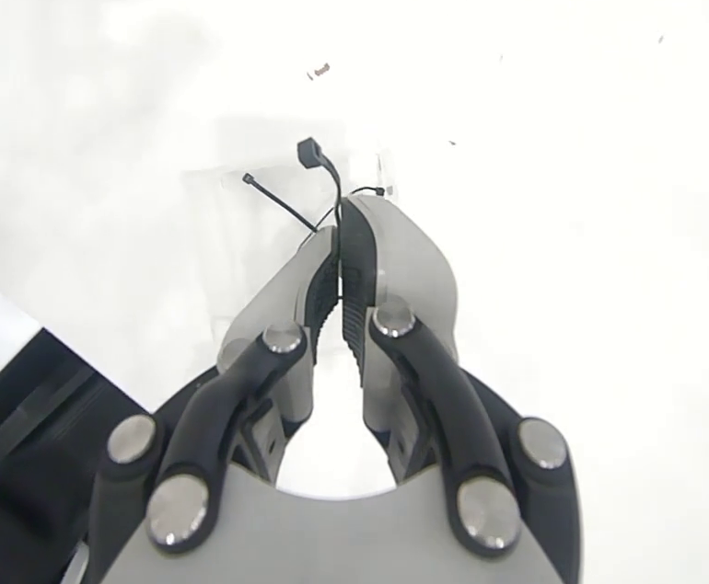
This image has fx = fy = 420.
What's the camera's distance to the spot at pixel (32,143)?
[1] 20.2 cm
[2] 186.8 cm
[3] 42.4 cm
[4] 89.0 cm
1
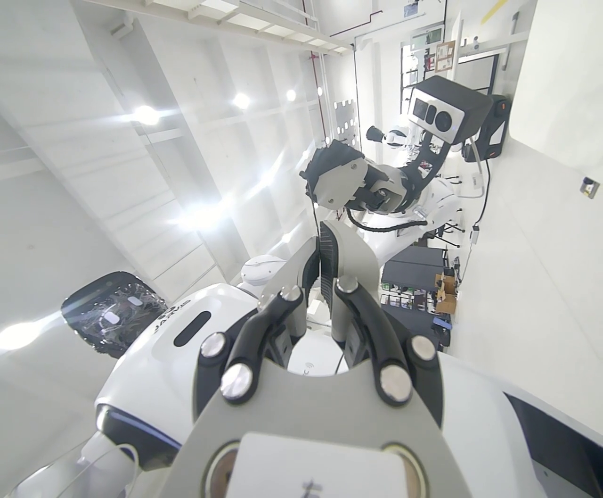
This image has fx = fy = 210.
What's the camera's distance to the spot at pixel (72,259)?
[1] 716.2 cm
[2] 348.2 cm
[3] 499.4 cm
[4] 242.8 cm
2
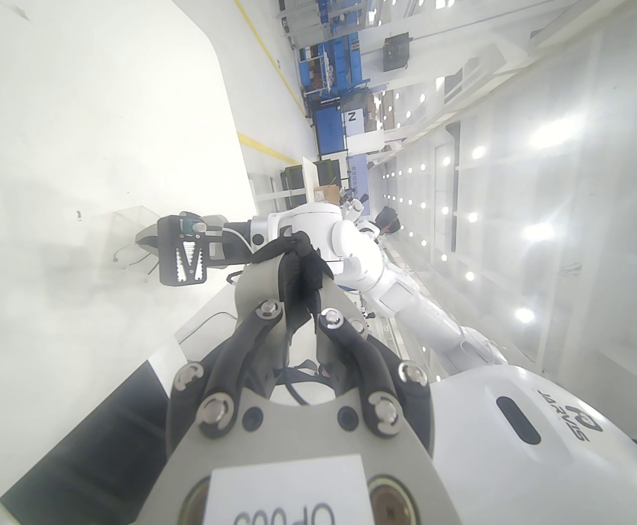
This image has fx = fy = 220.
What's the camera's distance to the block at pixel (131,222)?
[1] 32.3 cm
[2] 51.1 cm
1
